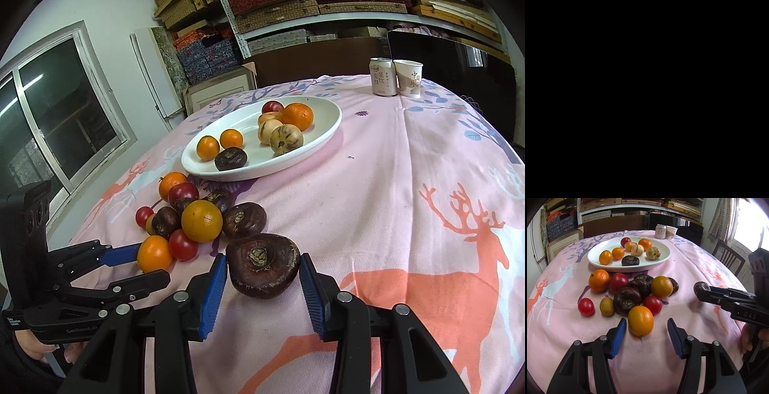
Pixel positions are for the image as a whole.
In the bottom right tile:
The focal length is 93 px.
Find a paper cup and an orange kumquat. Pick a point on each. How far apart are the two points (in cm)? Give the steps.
Paper cup: at (671, 232), depth ≈ 44.0 cm
Orange kumquat: at (640, 320), depth ≈ 10.8 cm
Offset across the image ≈ 44.3 cm
Depth offset = 44.0 - 10.8 = 33.2 cm
Distance = sqrt(offset across the image^2 + depth offset^2) = sqrt(44.3^2 + 33.2^2) = 55.4 cm
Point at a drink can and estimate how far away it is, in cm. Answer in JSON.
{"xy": [660, 231], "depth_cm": 43.5}
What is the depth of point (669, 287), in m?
0.14
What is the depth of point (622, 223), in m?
0.88
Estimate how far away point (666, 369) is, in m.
0.09
